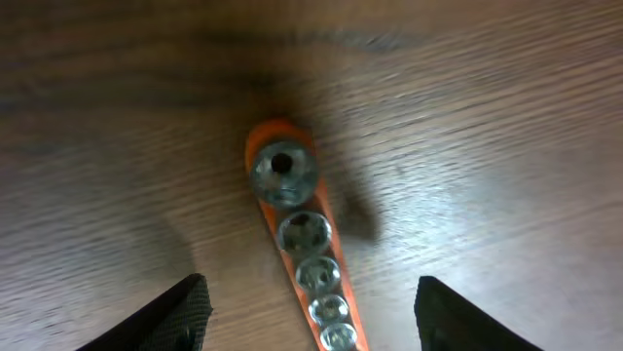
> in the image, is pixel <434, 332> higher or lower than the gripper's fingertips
lower
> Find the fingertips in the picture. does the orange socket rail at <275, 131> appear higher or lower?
higher
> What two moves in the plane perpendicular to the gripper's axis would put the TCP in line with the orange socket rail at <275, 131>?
8 millimeters to the left and 48 millimeters up
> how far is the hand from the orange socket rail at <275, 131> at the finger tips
49 millimeters
